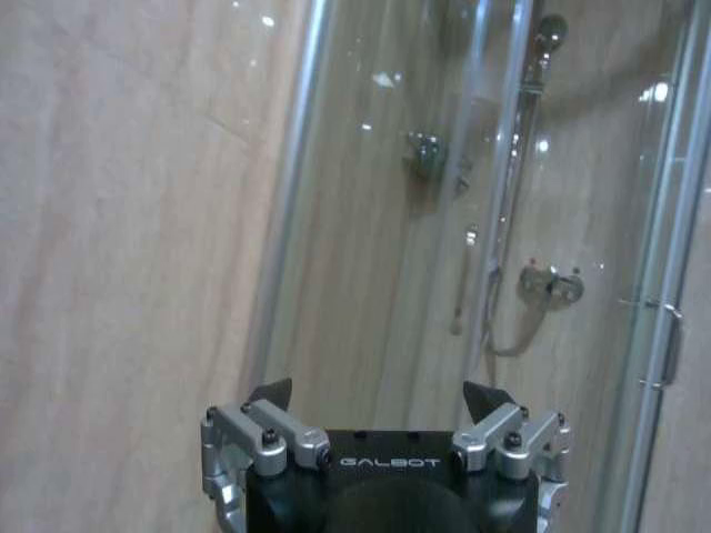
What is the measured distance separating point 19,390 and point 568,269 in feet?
4.392

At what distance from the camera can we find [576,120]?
1.216 meters

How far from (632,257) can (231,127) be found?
1135 millimetres

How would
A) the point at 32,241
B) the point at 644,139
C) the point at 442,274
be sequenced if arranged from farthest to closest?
the point at 644,139 → the point at 442,274 → the point at 32,241

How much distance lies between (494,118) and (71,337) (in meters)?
0.710

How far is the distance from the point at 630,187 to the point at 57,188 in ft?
4.624

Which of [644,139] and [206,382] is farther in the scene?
[644,139]

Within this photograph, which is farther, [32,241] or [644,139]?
[644,139]

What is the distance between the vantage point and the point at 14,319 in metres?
0.450

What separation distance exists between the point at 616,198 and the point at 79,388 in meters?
1.399

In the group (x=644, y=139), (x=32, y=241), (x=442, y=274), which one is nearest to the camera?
(x=32, y=241)

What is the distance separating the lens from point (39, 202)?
45.3 cm

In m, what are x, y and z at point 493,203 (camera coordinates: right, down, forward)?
(0.229, -0.084, 0.621)

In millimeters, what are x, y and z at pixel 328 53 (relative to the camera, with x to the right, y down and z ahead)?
(-71, -355, 795)

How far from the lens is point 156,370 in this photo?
0.608 metres

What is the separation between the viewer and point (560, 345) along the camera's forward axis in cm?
117.5

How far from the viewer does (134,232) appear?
54.9 cm

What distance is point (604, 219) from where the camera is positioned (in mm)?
1149

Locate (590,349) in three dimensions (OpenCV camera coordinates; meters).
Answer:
(0.728, 0.191, 1.136)

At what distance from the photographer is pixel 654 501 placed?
1016 mm

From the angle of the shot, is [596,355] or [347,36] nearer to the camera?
[347,36]

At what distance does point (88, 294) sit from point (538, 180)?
127.2cm

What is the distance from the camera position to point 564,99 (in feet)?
4.074
